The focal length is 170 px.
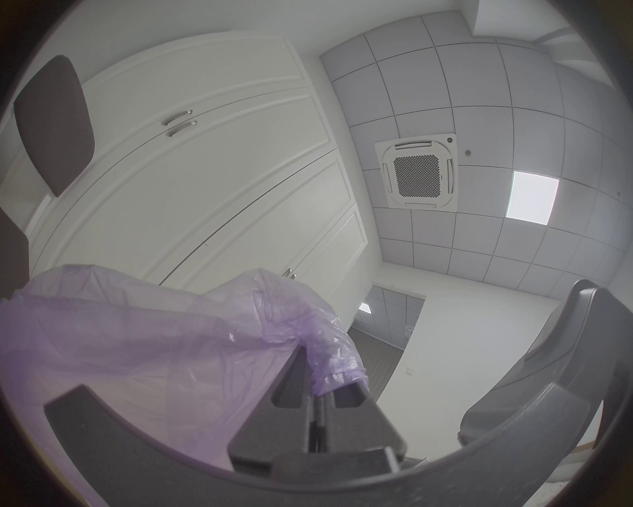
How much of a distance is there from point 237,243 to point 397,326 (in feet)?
17.267

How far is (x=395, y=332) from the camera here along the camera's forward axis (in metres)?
4.898

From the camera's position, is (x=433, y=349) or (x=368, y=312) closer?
(x=433, y=349)

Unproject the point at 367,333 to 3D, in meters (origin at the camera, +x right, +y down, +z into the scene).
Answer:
(2.129, 3.314, 6.567)

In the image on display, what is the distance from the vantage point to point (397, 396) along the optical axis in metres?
1.558

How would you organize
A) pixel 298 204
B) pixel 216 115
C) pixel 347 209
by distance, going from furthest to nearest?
pixel 347 209 > pixel 298 204 > pixel 216 115

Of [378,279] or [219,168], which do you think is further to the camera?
[378,279]

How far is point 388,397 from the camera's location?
1.576 m

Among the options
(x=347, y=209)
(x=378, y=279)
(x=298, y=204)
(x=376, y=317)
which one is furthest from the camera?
(x=376, y=317)

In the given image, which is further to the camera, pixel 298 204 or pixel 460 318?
pixel 460 318

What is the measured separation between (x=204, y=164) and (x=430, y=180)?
2.054 meters

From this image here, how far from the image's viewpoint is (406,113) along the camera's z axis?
1.283 m

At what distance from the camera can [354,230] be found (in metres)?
1.233

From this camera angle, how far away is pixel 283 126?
2.212ft

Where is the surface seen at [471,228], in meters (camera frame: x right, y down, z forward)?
(1.889, -0.317, 1.606)

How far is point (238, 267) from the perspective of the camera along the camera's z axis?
669 millimetres

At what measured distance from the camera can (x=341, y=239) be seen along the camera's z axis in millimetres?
1136

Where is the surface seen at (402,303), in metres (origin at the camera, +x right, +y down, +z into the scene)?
(2.018, 1.144, 3.664)

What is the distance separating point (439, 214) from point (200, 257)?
2396 millimetres

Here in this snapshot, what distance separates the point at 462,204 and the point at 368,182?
1260mm

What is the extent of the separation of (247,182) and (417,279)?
2840 millimetres

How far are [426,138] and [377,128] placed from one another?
0.566 metres

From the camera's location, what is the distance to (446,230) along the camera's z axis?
1886mm
